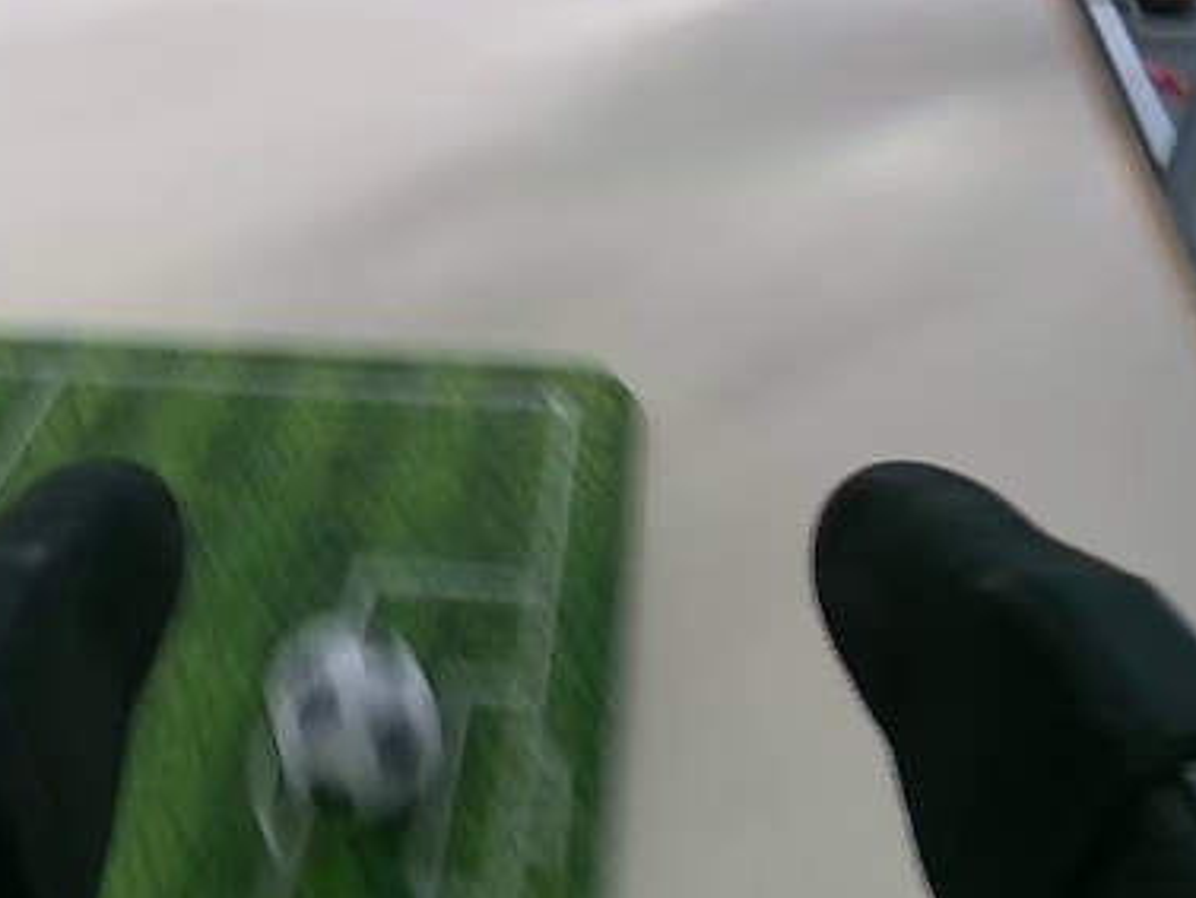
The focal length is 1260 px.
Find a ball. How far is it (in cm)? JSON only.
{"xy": [356, 721], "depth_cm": 17.1}
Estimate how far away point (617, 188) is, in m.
0.298
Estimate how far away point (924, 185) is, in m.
0.287
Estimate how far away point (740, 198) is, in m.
0.290
